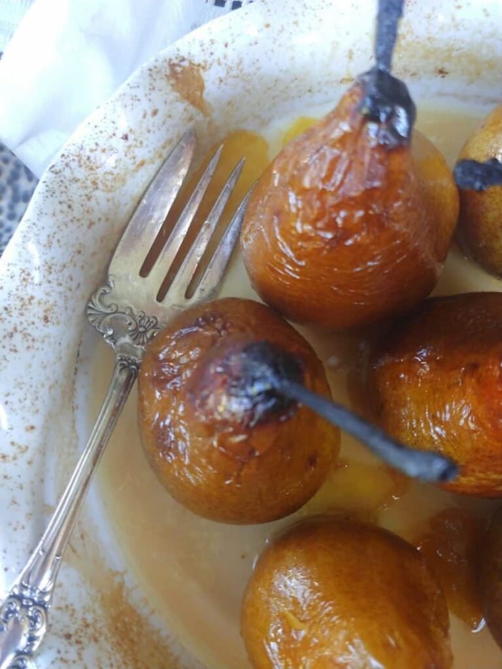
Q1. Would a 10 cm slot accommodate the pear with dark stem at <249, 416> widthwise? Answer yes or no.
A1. Yes.

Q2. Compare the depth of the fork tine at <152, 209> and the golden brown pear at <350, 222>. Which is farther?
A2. The fork tine.

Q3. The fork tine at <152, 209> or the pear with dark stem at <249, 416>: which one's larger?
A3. The pear with dark stem.

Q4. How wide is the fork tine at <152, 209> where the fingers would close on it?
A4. 0.9 cm.

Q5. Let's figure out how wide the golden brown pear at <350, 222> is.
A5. 5.7 cm.

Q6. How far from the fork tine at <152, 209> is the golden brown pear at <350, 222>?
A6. 7.8 cm.

